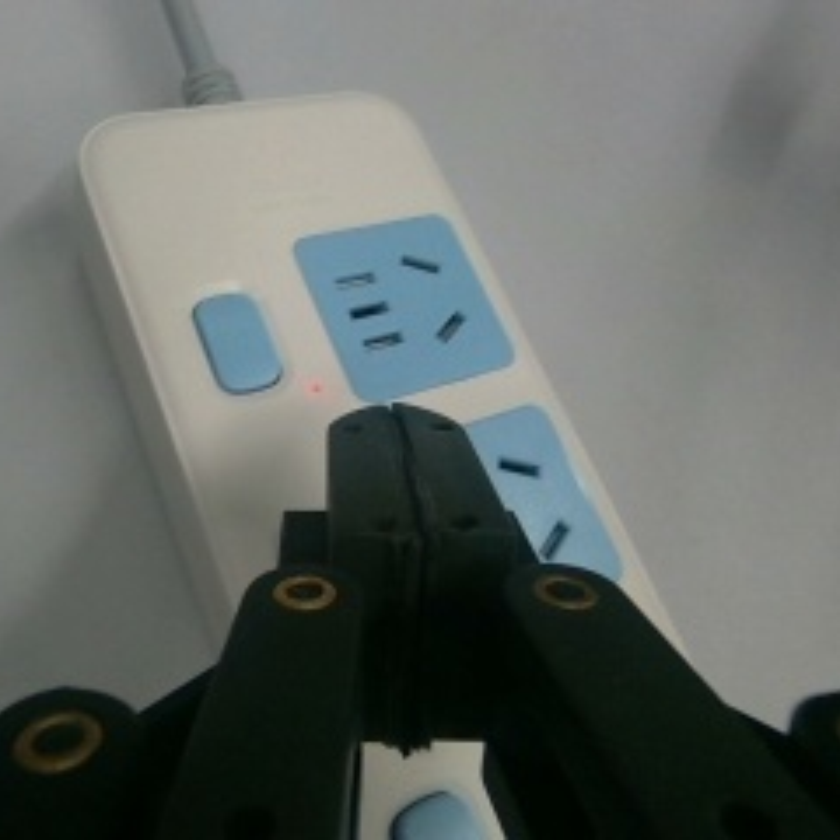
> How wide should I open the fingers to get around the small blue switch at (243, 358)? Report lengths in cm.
1.1 centimeters
